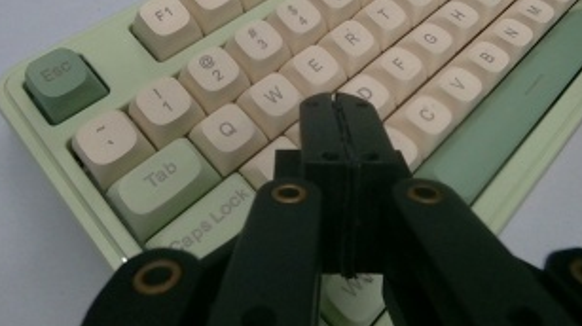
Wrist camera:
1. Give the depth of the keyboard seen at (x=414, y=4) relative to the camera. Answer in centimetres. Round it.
16 cm.
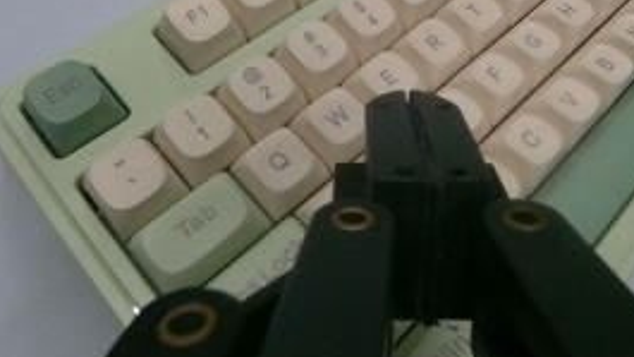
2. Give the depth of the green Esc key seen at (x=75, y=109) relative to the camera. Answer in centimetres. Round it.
12 cm.
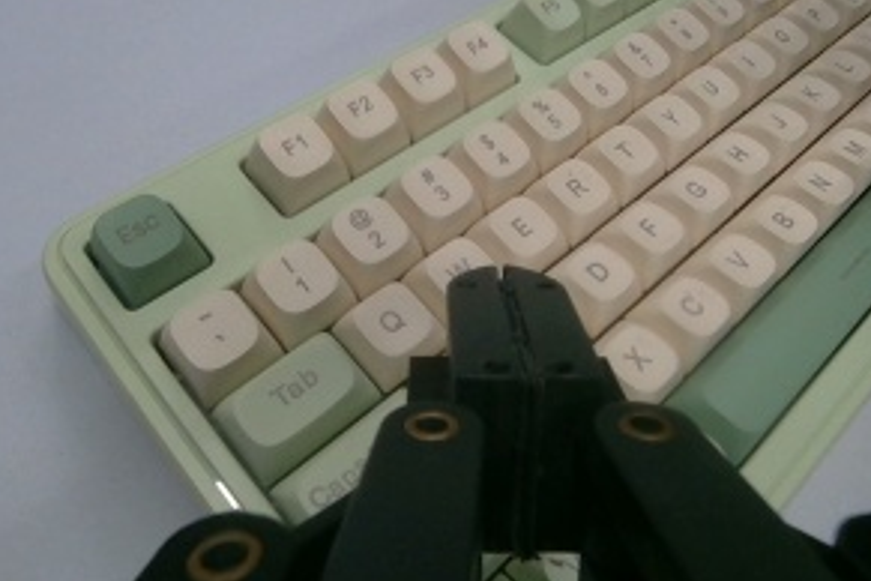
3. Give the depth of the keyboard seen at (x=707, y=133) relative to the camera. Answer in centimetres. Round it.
17 cm.
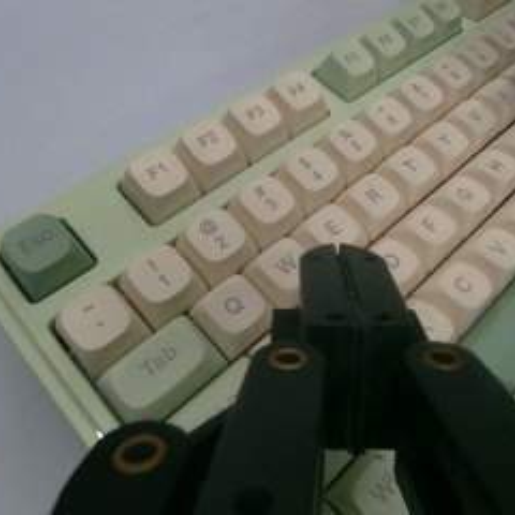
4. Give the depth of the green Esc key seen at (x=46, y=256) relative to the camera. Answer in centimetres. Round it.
12 cm.
